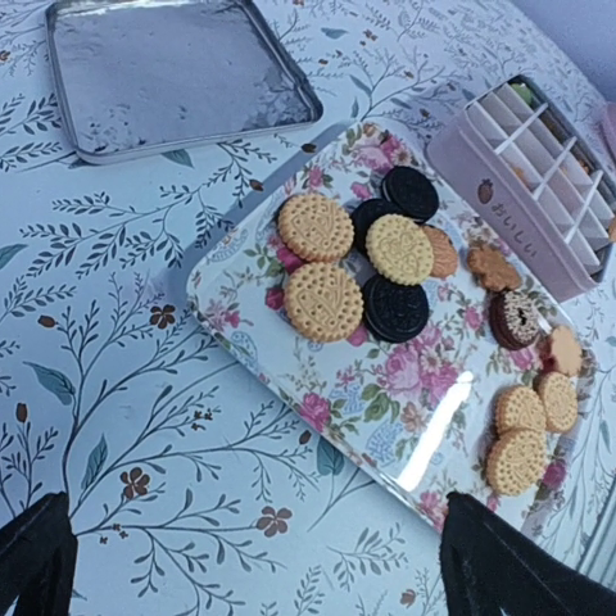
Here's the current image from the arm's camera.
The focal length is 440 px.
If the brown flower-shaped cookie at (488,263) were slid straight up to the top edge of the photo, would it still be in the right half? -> yes
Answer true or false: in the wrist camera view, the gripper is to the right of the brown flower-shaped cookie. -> false
